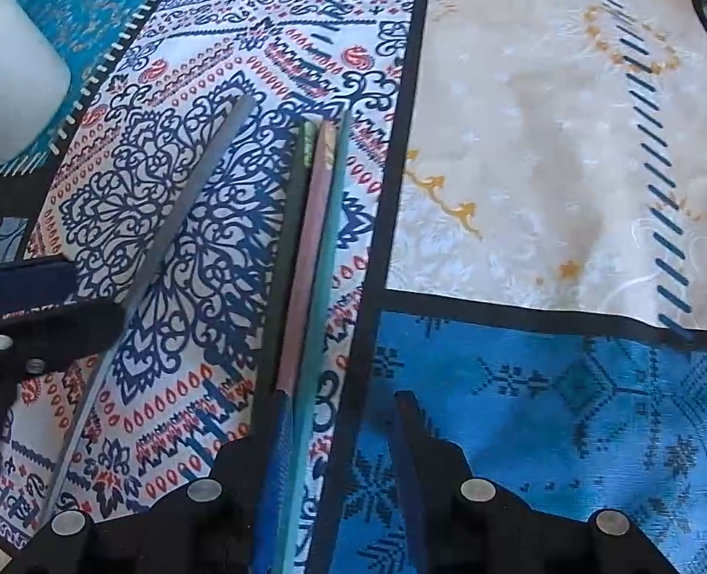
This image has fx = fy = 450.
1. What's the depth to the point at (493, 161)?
about 15.2 cm
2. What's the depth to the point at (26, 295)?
about 12.9 cm
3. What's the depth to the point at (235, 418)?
about 13.4 cm
